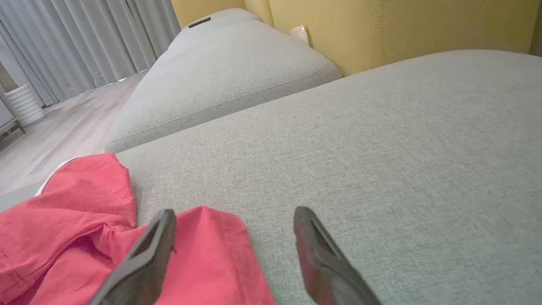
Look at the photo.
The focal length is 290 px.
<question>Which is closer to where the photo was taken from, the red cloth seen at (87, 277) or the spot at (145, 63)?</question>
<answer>the red cloth seen at (87, 277)</answer>
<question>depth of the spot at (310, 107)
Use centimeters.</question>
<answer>approx. 36.1 cm</answer>
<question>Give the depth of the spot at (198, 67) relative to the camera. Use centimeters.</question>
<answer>approx. 79.2 cm</answer>
